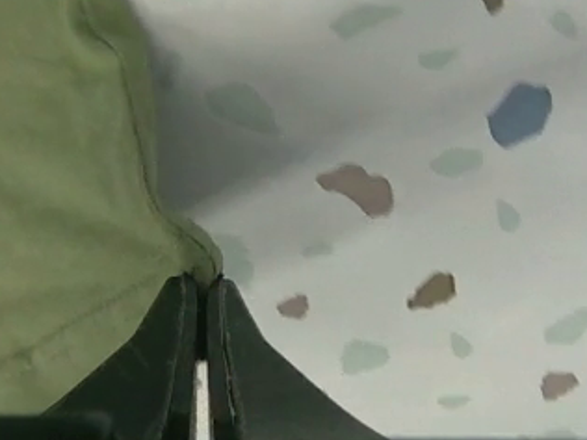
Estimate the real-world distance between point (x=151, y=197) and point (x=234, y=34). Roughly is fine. 5 centimetres
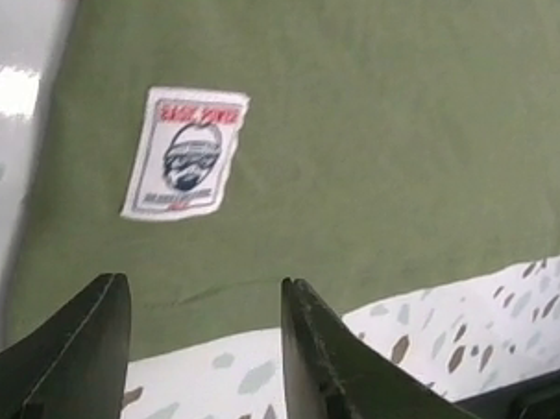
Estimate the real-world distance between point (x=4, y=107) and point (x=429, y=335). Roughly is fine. 29 centimetres
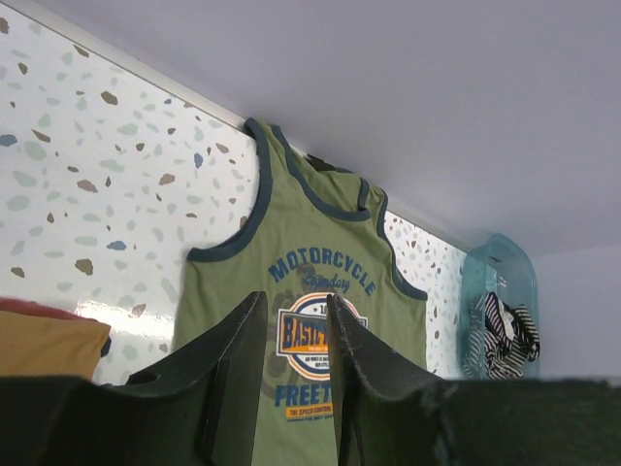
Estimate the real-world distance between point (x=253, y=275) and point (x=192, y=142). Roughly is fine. 20 centimetres
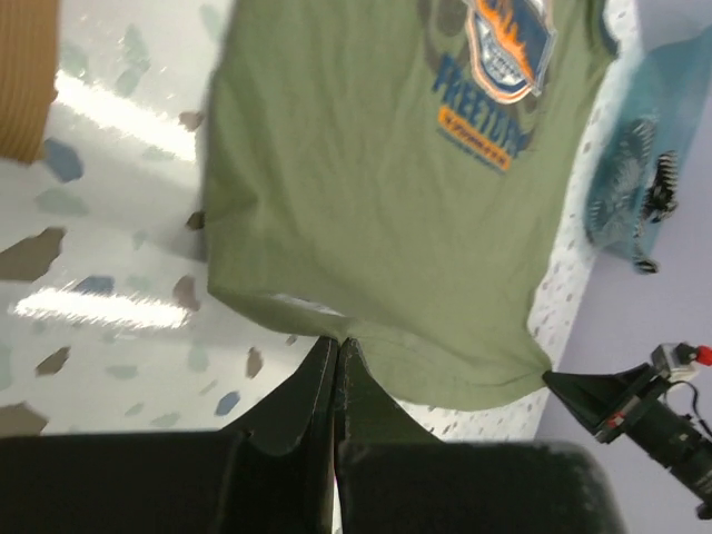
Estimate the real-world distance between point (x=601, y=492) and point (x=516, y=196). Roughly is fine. 46 centimetres
